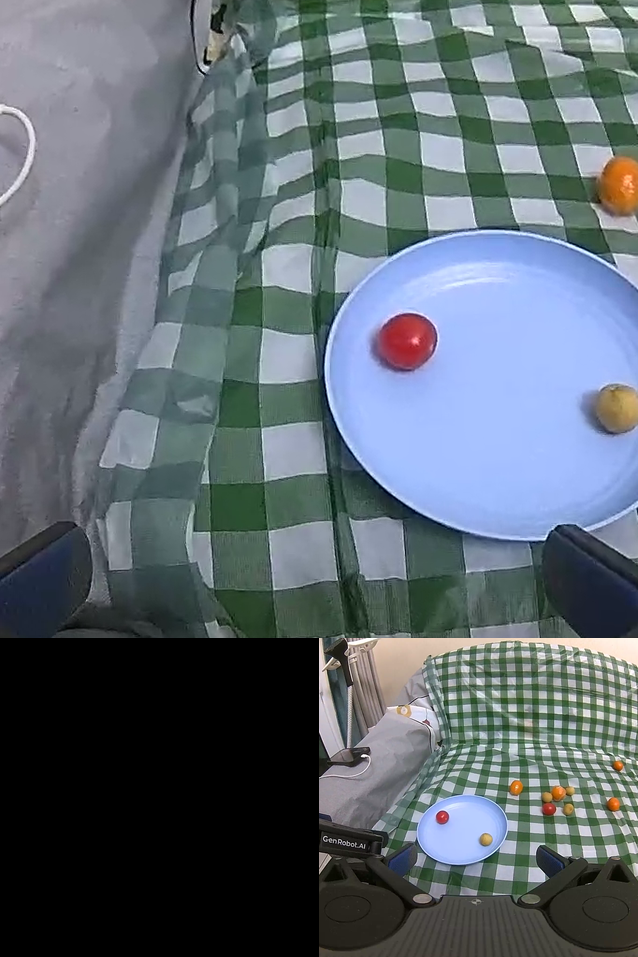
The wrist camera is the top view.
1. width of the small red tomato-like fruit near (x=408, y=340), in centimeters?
3.5 cm
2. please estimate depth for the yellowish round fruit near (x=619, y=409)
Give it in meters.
0.335 m
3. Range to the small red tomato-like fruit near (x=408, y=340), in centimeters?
36.7 cm
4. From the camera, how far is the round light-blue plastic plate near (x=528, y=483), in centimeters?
33.2 cm
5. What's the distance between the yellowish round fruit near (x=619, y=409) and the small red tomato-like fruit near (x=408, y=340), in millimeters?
118 mm
